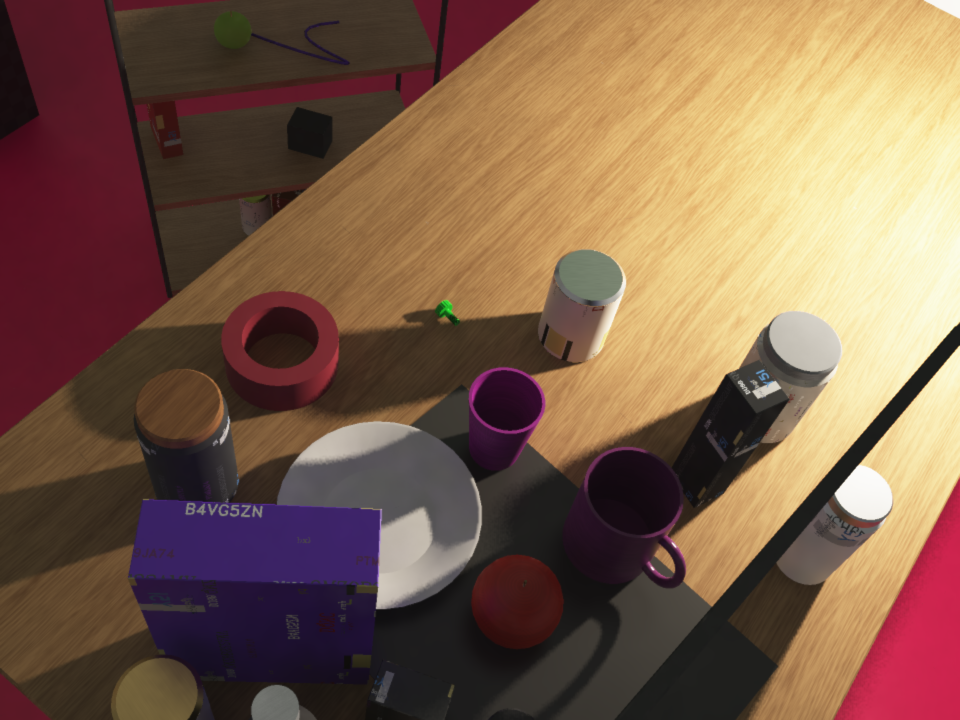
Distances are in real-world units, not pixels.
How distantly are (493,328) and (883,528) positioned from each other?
0.45 meters

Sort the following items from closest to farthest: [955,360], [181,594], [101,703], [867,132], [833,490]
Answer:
[833,490] → [181,594] → [101,703] → [955,360] → [867,132]

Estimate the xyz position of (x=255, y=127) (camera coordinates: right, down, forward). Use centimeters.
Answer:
(-45.7, -47.3, 211.6)

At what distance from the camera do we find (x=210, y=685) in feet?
2.93

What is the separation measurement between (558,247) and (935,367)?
0.71 metres

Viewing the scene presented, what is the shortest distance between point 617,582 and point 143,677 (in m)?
0.44

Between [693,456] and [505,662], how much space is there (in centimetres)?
26.8

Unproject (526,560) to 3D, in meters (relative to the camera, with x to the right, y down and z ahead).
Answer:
(0.041, 0.177, 0.919)

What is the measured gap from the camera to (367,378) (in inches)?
42.71

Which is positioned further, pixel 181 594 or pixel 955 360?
pixel 955 360

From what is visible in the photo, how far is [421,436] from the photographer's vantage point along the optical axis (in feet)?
3.37

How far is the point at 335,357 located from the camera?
104.8cm

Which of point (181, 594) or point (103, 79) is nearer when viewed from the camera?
point (181, 594)

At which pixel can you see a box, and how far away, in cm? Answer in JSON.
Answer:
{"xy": [728, 432], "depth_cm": 94.1}

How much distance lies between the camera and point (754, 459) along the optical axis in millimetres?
1087

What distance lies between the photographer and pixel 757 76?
1.43 metres

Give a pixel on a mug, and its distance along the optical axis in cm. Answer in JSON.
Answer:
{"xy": [631, 508], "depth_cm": 103.1}

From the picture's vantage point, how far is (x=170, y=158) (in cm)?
204.2

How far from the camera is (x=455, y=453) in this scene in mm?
1019
